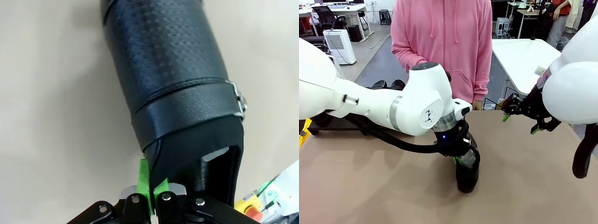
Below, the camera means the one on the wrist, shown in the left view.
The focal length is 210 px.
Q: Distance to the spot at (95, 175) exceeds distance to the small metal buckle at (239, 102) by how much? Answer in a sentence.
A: Depth-wise, the spot at (95, 175) exceeds the small metal buckle at (239, 102) by 11.0 cm.
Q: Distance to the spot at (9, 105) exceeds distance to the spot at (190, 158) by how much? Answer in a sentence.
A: Depth-wise, the spot at (9, 105) exceeds the spot at (190, 158) by 7.1 cm.
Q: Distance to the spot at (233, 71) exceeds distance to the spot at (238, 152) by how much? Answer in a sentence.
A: Depth-wise, the spot at (233, 71) exceeds the spot at (238, 152) by 11.5 cm.
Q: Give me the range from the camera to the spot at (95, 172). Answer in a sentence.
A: The distance between the lens and the spot at (95, 172) is 23.8 cm.
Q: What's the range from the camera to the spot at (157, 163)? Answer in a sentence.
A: In camera coordinates, the spot at (157, 163) has a depth of 12.3 cm.
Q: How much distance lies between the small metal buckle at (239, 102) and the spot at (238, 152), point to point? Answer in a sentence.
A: The straight-line distance between the small metal buckle at (239, 102) and the spot at (238, 152) is 3.2 cm.
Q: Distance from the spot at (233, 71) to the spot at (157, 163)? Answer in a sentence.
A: In the real scene, the spot at (157, 163) and the spot at (233, 71) are separated by 17.4 cm, point to point.
